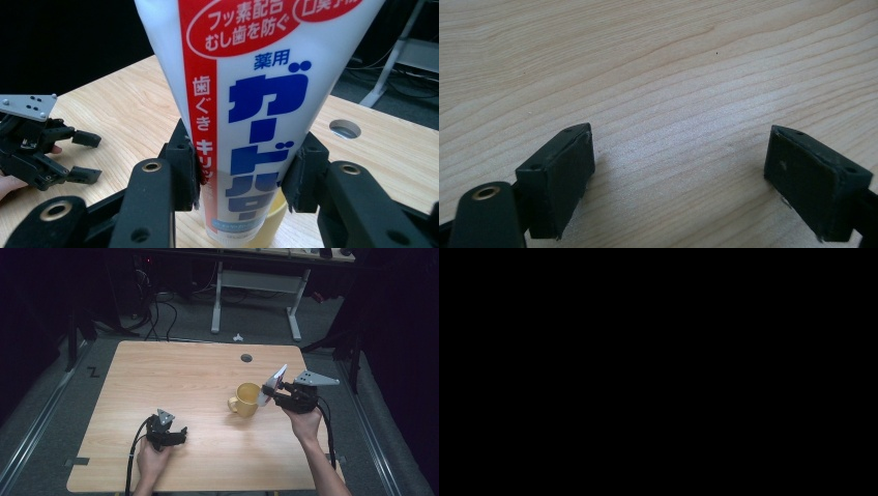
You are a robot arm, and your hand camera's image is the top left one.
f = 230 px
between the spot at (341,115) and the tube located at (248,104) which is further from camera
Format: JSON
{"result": "spot at (341,115)"}

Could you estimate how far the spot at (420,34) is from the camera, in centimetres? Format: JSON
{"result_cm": 126.4}

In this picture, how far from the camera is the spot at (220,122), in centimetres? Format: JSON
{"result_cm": 6.2}

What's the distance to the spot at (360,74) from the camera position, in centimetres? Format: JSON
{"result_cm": 171.8}

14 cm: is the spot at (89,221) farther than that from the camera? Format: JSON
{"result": false}

